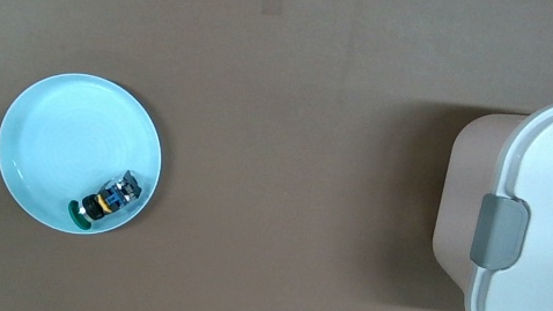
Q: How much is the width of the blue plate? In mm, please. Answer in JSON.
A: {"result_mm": 184}
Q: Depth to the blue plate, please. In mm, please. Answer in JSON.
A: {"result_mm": 516}
